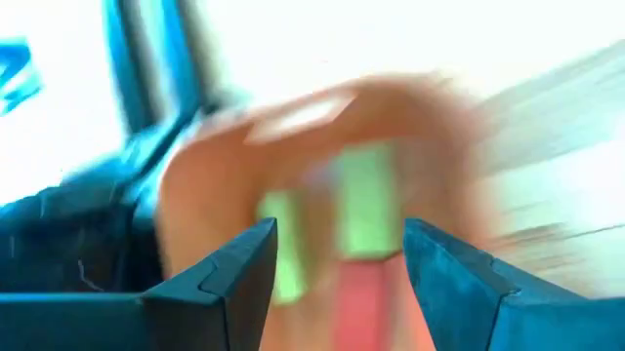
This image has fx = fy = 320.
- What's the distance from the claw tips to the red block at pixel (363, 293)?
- My estimate: 8.8 cm.
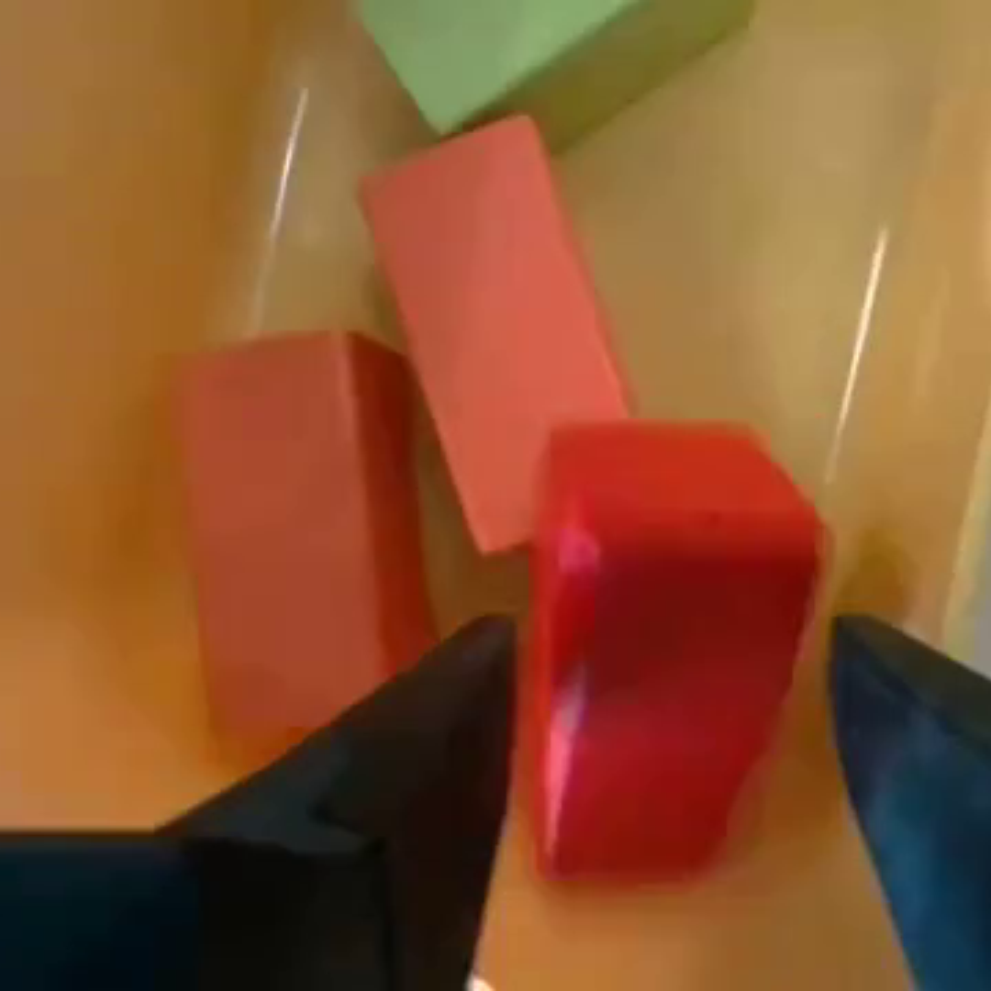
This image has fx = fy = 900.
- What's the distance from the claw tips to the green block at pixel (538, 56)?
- My estimate: 8.8 cm.
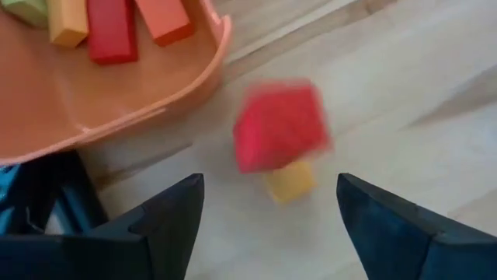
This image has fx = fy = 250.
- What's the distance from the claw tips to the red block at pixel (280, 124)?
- My estimate: 2.8 cm.
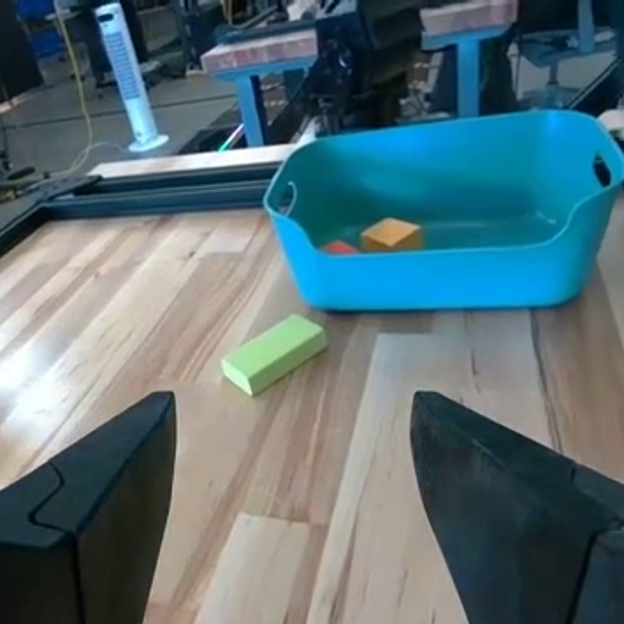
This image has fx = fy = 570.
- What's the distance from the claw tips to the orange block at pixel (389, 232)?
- My estimate: 31.6 cm.
